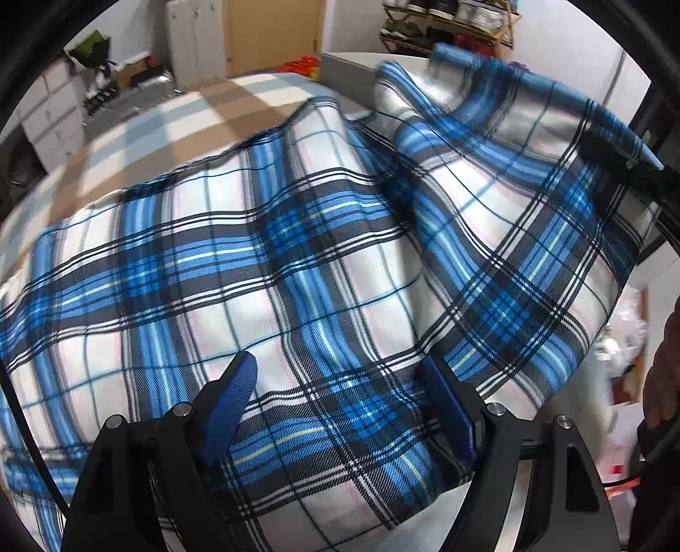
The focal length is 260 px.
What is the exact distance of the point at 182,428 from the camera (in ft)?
0.194

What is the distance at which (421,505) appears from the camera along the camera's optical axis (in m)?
0.073

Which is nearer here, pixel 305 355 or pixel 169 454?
pixel 169 454

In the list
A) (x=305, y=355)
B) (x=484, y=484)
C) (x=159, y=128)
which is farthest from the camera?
(x=159, y=128)

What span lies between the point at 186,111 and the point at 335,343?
31.6 cm

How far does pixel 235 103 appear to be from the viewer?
229 millimetres

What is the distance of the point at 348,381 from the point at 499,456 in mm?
68

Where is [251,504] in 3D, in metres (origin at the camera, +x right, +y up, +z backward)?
(-0.034, -0.086, -0.073)

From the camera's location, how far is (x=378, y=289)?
11.9cm

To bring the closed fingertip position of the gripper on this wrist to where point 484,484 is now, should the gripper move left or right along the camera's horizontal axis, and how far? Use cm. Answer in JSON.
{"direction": "right", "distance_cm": 3.5}

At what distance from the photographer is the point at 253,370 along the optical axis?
101mm

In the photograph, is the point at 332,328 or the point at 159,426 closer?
the point at 159,426

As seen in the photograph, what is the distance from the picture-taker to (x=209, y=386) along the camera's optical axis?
0.081m

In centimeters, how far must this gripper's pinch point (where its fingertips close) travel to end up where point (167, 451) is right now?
9.4

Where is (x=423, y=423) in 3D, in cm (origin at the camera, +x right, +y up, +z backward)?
(3.5, -5.5, -9.1)

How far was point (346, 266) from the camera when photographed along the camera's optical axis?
12.0 centimetres

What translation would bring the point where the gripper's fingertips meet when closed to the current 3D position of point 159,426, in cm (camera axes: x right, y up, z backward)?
(-5.4, -0.7, 7.4)

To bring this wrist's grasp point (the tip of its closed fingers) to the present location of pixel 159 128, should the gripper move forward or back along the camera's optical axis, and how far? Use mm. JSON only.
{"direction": "forward", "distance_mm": 71}

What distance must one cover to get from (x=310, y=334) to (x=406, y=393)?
1.94 inches

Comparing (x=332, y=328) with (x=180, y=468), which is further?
(x=332, y=328)

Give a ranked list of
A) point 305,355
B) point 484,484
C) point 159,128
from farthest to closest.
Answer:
point 159,128
point 305,355
point 484,484

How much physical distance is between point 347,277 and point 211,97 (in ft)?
1.047

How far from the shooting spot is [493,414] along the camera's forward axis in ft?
0.215

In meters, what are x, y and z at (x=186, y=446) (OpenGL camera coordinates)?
(-0.041, -0.043, -0.053)

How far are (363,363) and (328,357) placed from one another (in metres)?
0.015

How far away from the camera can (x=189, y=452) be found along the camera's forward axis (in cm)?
5.1

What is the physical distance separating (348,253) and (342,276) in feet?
0.037
